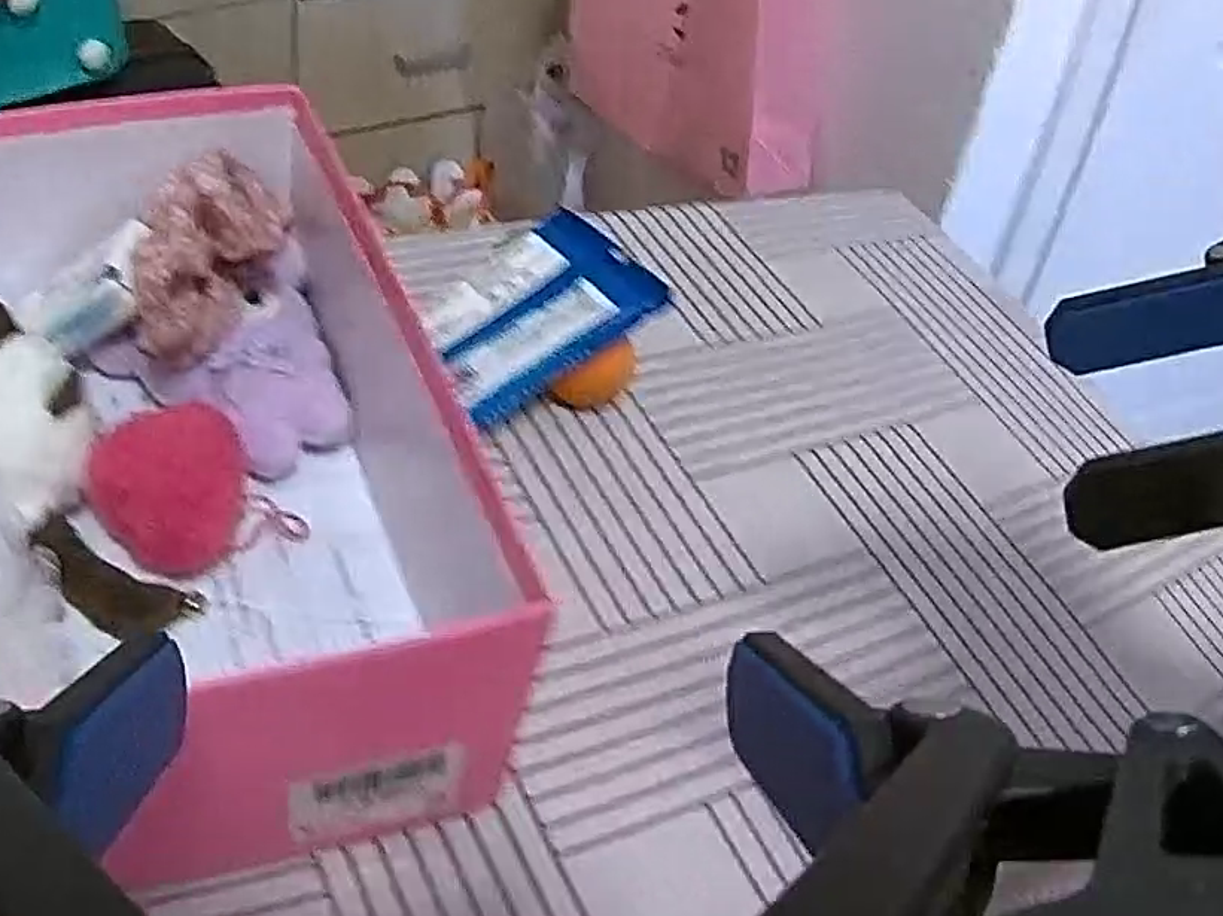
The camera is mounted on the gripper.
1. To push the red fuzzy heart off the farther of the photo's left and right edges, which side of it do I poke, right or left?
Left
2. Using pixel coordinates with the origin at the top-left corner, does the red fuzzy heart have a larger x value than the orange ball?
No
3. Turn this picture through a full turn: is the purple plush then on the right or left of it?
Left
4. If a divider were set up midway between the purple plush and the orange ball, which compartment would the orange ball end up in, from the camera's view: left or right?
Right
